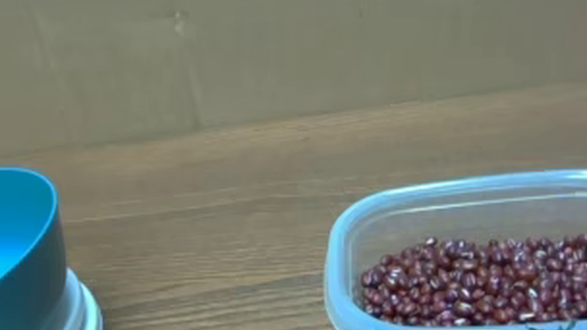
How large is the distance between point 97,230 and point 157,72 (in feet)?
0.633

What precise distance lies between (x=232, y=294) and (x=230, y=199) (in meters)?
0.124

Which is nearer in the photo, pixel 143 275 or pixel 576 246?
pixel 576 246

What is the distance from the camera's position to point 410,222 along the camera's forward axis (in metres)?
0.345

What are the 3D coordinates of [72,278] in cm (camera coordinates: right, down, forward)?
(-13.7, 7.1, 37.9)

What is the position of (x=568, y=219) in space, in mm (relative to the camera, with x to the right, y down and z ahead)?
(140, 27, 338)

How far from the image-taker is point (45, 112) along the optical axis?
657 millimetres

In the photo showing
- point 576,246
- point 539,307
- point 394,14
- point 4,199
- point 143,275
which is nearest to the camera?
point 539,307

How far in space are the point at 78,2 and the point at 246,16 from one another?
0.169 m

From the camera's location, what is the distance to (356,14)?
1.924 feet

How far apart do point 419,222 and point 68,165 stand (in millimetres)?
417

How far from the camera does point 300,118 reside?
635 millimetres

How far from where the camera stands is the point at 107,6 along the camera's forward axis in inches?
23.55

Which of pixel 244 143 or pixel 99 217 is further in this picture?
pixel 244 143

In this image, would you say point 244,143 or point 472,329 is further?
point 244,143

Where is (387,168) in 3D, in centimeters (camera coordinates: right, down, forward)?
(7.4, 0.3, 51.6)

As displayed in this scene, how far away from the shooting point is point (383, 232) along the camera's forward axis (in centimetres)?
34.3

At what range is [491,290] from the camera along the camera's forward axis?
1.008ft

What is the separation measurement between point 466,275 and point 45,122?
50.3 centimetres

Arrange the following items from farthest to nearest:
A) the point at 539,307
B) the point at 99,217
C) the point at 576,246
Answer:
the point at 99,217, the point at 576,246, the point at 539,307

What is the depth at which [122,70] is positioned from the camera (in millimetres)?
628

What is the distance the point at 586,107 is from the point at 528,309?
0.317 metres

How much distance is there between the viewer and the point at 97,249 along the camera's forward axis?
0.479 meters
